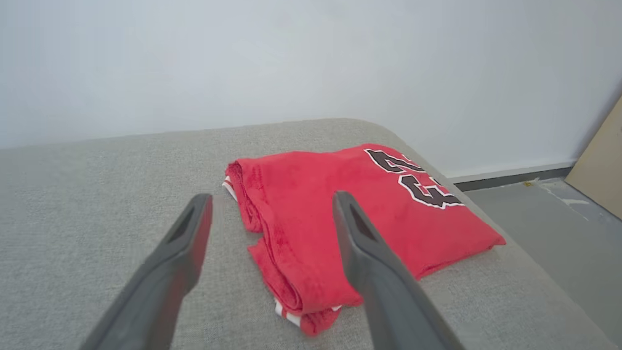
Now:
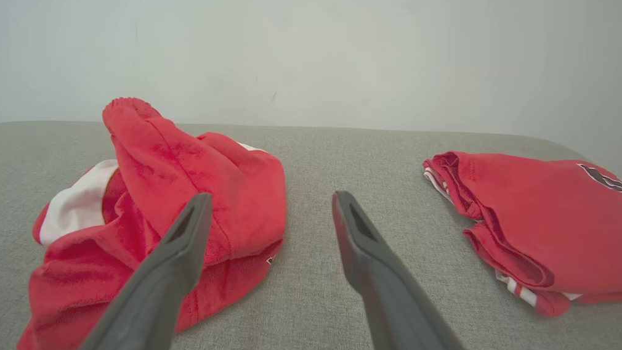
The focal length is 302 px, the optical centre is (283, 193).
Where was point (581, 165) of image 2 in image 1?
[367, 150]
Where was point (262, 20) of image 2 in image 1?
[43, 13]
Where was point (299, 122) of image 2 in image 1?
[127, 128]
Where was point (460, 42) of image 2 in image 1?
[275, 29]
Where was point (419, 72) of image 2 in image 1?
[243, 62]
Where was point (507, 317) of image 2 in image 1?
[280, 342]
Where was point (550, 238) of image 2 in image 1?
[319, 245]
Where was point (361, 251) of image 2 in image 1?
on the gripper
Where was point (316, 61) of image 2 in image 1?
[126, 57]
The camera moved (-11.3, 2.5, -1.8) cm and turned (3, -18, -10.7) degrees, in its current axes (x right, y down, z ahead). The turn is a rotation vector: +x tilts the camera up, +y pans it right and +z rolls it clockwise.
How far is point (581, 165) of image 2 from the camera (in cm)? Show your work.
Match in image 1: (367, 150)
Lens distortion: too large to triangulate
Estimated depth ≈ 29.8 cm
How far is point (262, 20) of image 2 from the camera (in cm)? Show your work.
Match in image 1: (43, 13)
Lens distortion: too large to triangulate
Estimated depth ≈ 54.5 cm
